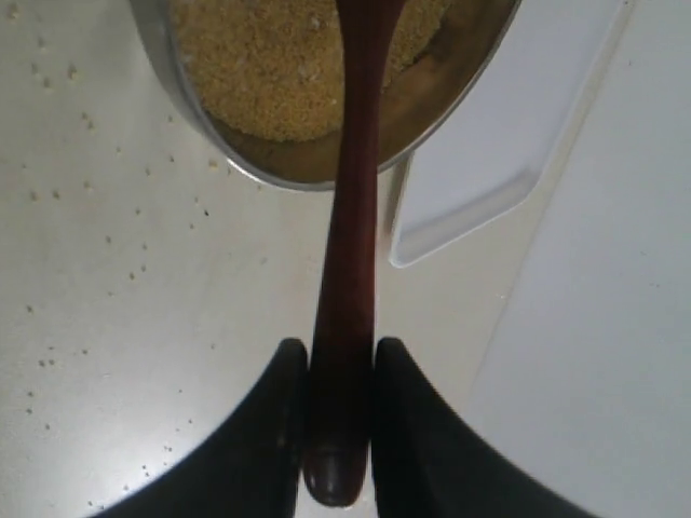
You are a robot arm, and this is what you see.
Seen from the camera, the counter seen at (97, 270) lies at a depth of 21.5 cm.
The camera sees the millet seen at (259, 64) at a depth of 15.8 cm.
Between the steel bowl seen at (222, 140) and the tray seen at (485, 162), the one closer to the camera is the steel bowl.
The nearer to the camera, of the wooden spoon seen at (352, 215) and pixel (26, 481), is the wooden spoon seen at (352, 215).
